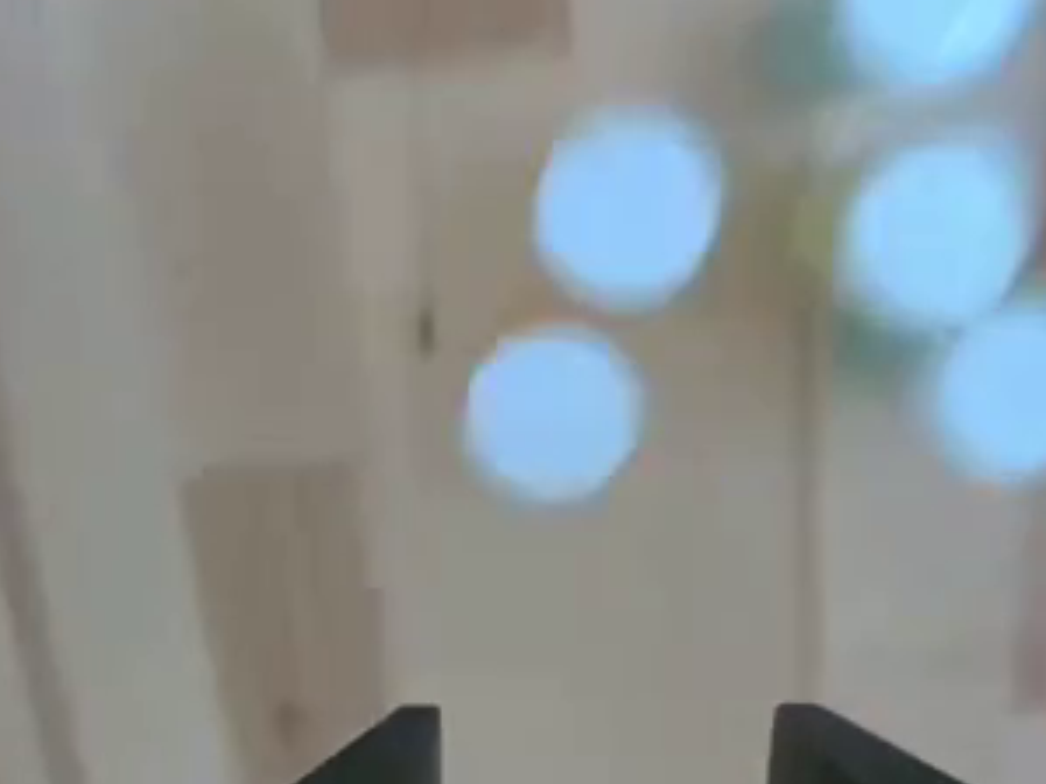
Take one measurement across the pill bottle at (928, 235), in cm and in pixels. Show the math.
True size ≈ 2.7 cm
Opposite edges: (896, 148), (961, 325)
Apparent size = √((961 − 896)² + (325 − 148)²) = 189 px
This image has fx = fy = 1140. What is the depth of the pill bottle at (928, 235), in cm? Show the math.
Distance = focal length × true size / apparent size = 1140 × 2.7 / 189 = 16.3 cm
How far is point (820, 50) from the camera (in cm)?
21.1
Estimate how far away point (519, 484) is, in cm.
17.5
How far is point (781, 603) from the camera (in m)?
0.25
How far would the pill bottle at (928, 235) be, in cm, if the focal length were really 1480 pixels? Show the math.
Distance = focal length × true size / apparent size = 1480 × 2.7 / 189 = 21.1 cm
